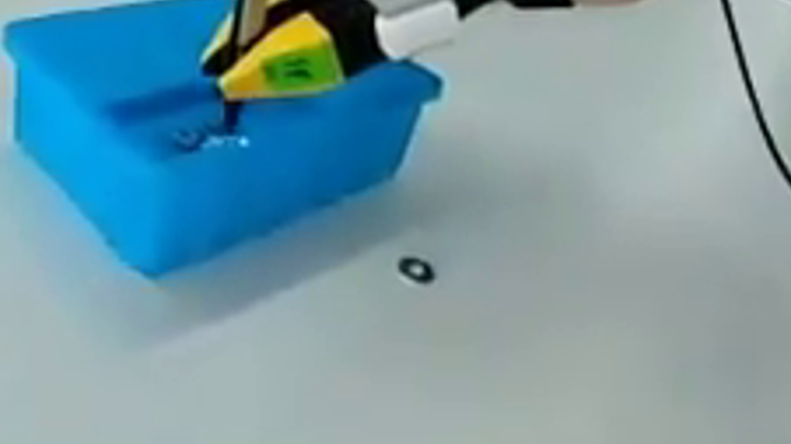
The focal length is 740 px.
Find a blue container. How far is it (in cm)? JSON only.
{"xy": [187, 204], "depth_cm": 25.3}
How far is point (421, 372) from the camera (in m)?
0.26
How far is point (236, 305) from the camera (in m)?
0.26
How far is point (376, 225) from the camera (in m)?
0.33
